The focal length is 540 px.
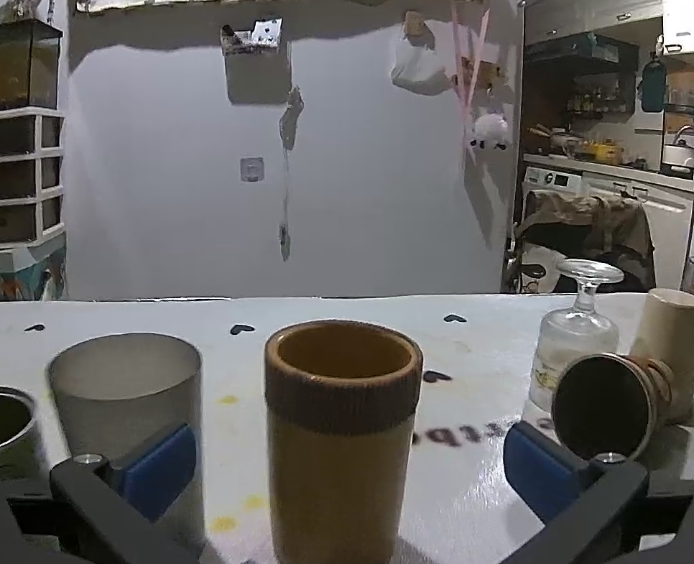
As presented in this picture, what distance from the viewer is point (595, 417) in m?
0.367

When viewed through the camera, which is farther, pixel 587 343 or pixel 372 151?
pixel 372 151

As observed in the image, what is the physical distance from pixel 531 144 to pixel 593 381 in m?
3.373

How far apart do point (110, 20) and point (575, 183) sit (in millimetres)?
2475

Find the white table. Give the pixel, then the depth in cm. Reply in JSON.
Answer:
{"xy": [466, 499], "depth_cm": 31.9}

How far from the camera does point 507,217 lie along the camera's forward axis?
1.371 metres

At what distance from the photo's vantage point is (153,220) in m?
1.235

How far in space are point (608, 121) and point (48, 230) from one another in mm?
3190

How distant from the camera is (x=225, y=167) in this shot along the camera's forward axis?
1.235 metres

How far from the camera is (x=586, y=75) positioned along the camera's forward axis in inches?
123.99

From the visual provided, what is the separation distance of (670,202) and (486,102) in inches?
51.50

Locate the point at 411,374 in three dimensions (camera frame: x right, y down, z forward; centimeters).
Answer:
(2.7, 3.9, 22.5)

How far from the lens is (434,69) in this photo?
1236 mm

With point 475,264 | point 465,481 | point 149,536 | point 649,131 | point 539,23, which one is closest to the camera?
point 149,536

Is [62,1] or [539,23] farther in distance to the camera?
[539,23]

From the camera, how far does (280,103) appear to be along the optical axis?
3.979 ft

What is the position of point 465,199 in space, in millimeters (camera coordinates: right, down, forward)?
(303, -212, 1341)

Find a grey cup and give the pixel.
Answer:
(126, 391)

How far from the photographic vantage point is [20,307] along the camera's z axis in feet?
2.056
